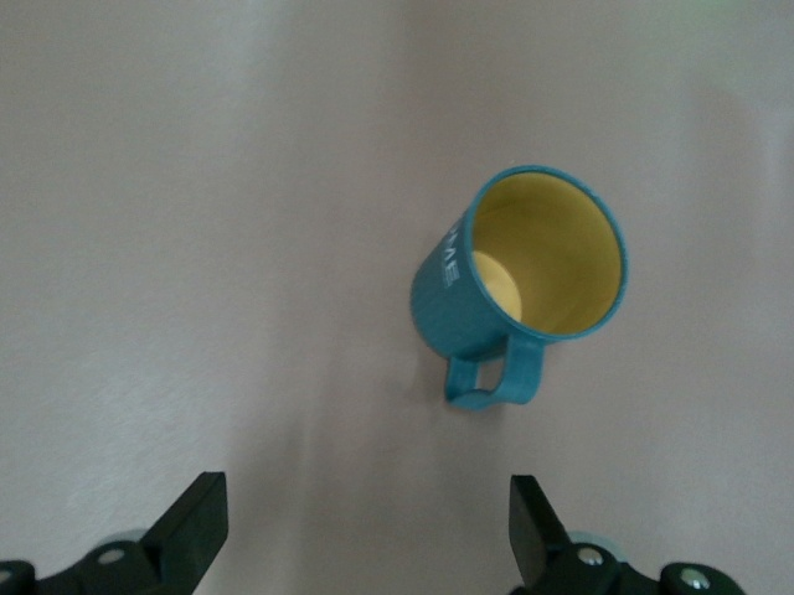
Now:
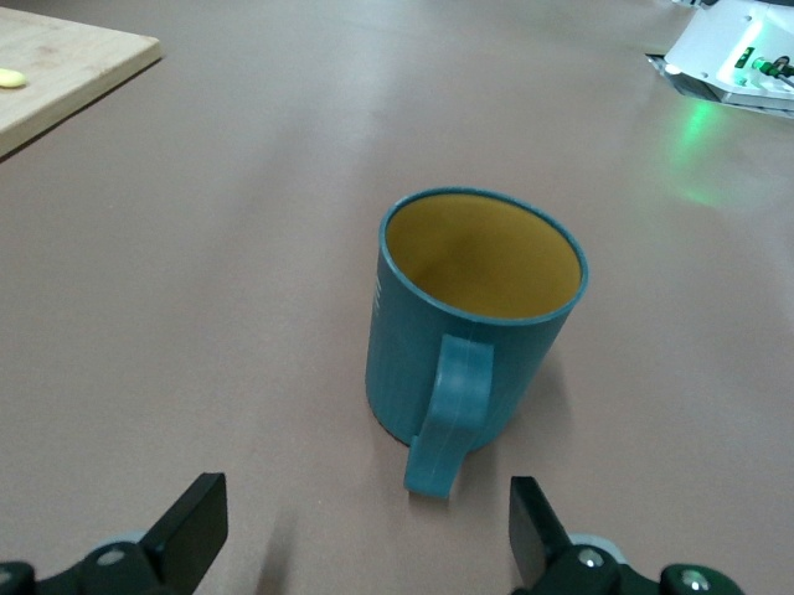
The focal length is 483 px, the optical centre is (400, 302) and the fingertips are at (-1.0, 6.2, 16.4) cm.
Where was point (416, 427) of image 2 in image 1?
[458, 356]
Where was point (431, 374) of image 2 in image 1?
[485, 345]
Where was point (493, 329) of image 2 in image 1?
[544, 340]
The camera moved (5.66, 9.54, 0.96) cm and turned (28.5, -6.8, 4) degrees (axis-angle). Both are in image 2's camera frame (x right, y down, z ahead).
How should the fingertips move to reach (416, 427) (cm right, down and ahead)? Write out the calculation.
Match in image 1: (458, 356)
Lens distortion: small
Without the rotation = (458, 356) rotated by (-28.5, 6.8, -4) degrees = (552, 636)
Disparity in y = 636 - 427 = 209 px
Pixels from centre = 636 - 302 = 334 px
Depth = (focal length · move down - pixels from centre · move ahead) / disparity = (483 · 9.54 - 334 · 0.96) / 209 = (4607.82 - 320.64) / 209 = 4287.18 / 209 = 20.5 cm
Right of the camera = (x - centre x) · depth / focal length = (416 - 400) · 20.5 / 483 = 0.7 cm
Down from the camera = (y - centre y) · depth / focal length = (427 - 302) · 20.5 / 483 = 5.3 cm
Offset = (right, down, depth) - fingertips = (0.7, 5.3, 20.5) - (-1.0, 6.2, 16.4) = (1.7, -0.9, 4.1) cm
Would the fingertips close on that exact spot? no
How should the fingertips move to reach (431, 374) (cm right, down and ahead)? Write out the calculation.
Match in image 1: (485, 345)
Lens distortion: small
Without the rotation = (485, 345) rotated by (-28.5, 6.8, -4) degrees = (583, 619)
Disparity in y = 619 - 374 = 245 px
Pixels from centre = 619 - 302 = 317 px
Depth = (focal length · move down - pixels from centre · move ahead) / disparity = (483 · 9.54 - 317 · 0.96) / 245 = (4607.82 - 304.32) / 245 = 4303.5 / 245 = 17.6 cm
Right of the camera = (x - centre x) · depth / focal length = (431 - 400) · 17.6 / 483 = 1.1 cm
Down from the camera = (y - centre y) · depth / focal length = (374 - 302) · 17.6 / 483 = 2.6 cm
Offset = (right, down, depth) - fingertips = (1.1, 2.6, 17.6) - (-1.0, 6.2, 16.4) = (2.1, -3.6, 1.2) cm
Would the fingertips close on that exact spot? no
